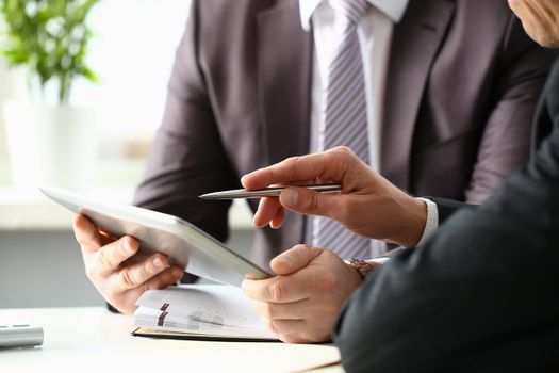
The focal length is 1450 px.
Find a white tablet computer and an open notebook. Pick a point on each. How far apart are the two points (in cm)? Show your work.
White tablet computer: at (164, 237), depth ~ 135.5 cm
Open notebook: at (199, 314), depth ~ 140.7 cm
Gap across the image ~ 8.3 cm
Depth gap = 140.7 - 135.5 = 5.2 cm
Straight-line distance = sqrt(gap across the image**2 + depth gap**2) = sqrt(8.3**2 + 5.2**2) = 9.8 cm
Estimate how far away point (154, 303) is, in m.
1.439
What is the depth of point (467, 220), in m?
1.126
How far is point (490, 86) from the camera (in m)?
1.847
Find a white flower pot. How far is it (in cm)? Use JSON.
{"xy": [50, 145], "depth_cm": 228.5}
